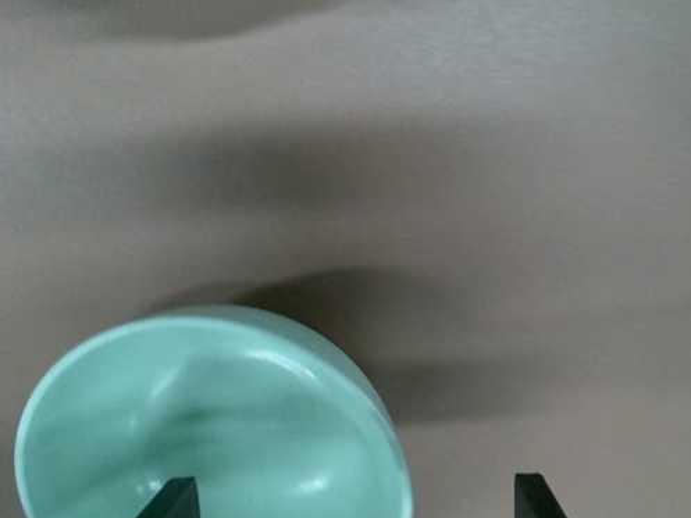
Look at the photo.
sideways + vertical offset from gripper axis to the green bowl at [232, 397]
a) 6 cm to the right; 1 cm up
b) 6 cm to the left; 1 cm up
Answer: b
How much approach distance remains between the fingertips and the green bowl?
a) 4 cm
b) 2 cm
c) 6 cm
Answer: c
